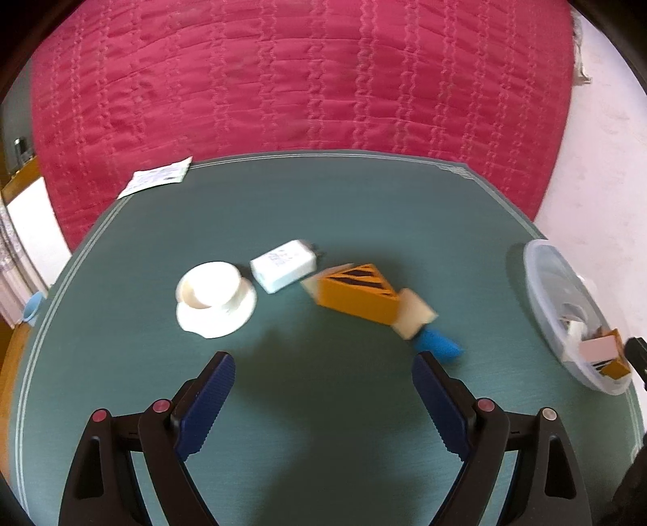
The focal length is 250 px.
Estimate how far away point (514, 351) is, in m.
0.165
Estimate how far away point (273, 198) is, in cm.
30.9
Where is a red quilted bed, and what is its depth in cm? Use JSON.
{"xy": [303, 81], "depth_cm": 37.7}
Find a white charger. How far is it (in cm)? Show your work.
Position in the image: (285, 265)
Edge pixels: (276, 248), (293, 283)
Apparent size = √((293 − 276)² + (283 − 248)²) = 39 px
Real size ≈ 3.3 cm
Distance = focal length × real size / apparent size = 250 × 3.3 / 39 = 21.2 cm
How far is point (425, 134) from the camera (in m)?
0.485
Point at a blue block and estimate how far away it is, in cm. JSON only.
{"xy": [439, 346], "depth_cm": 15.2}
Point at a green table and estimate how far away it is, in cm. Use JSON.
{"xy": [324, 202], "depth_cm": 30.4}
